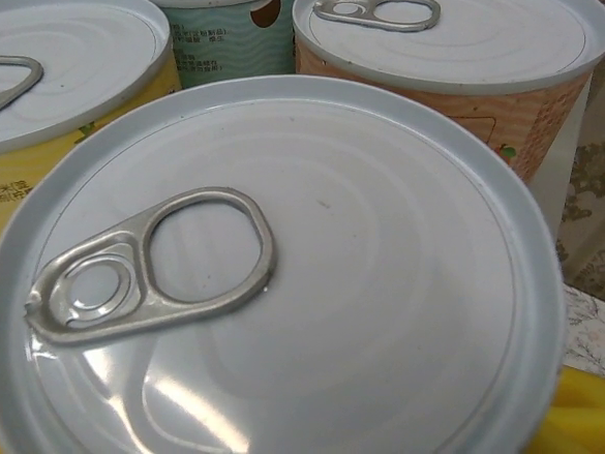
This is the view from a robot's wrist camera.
distance from fingertips to the teal-labelled can located at 227,6: 0.096 m
